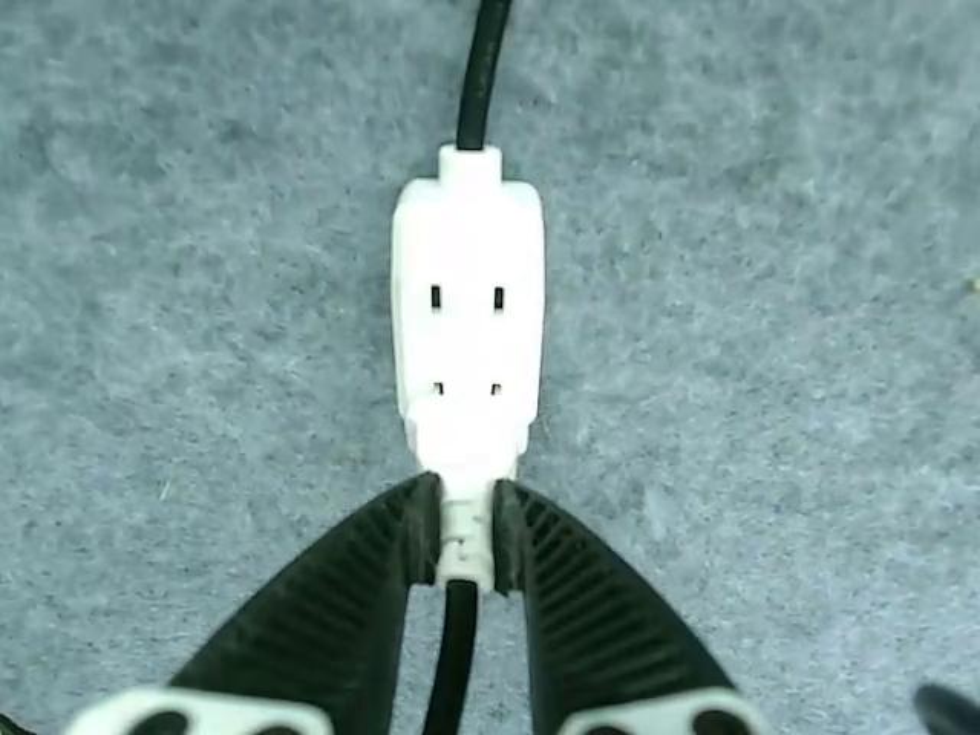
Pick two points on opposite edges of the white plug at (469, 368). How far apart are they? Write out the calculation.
Real span: about 2.7 cm
Endpoints: (397, 368), (539, 368)
Apparent span = 539 - 397 = 142 px
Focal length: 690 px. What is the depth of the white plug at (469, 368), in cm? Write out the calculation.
Distance = focal length * real span / apparent span = 690 * 2.7 / 142 = 13.1 cm
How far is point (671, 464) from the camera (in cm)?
17.1
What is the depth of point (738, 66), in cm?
12.7
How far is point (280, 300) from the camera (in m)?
0.152
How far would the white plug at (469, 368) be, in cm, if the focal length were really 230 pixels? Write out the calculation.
Distance = focal length * real span / apparent span = 230 * 2.7 / 142 = 4.4 cm
